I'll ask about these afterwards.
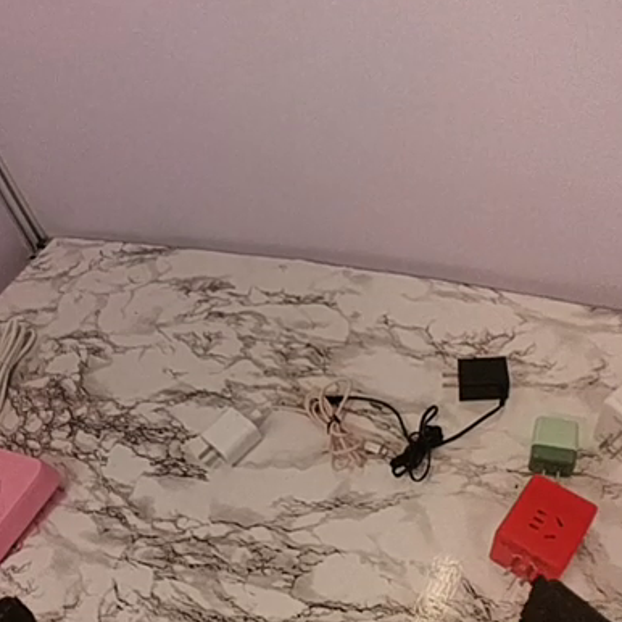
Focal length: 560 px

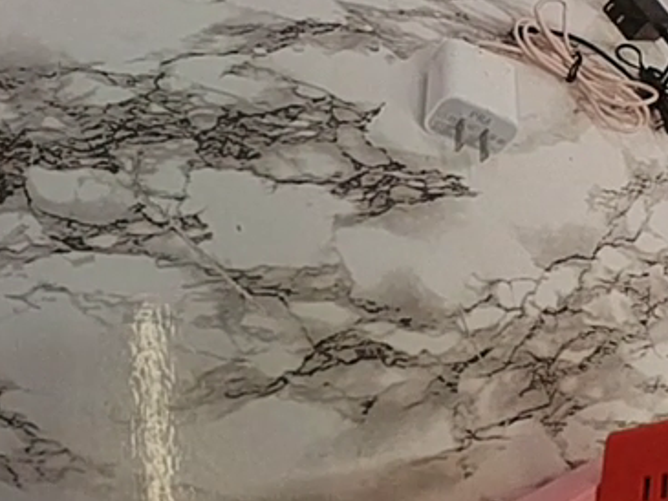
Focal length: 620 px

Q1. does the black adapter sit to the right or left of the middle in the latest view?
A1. right

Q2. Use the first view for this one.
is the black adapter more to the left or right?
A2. right

